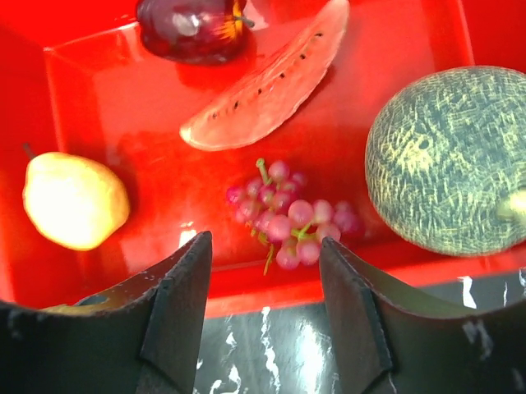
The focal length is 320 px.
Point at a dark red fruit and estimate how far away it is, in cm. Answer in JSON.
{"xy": [193, 28], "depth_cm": 24.6}
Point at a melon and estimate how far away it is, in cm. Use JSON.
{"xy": [448, 160], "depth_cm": 16.8}
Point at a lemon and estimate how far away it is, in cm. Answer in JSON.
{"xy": [74, 201], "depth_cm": 25.9}
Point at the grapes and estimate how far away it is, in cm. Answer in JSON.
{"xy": [287, 213], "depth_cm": 24.6}
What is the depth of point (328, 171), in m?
0.291
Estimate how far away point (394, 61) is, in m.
0.285
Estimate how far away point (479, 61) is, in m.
0.266
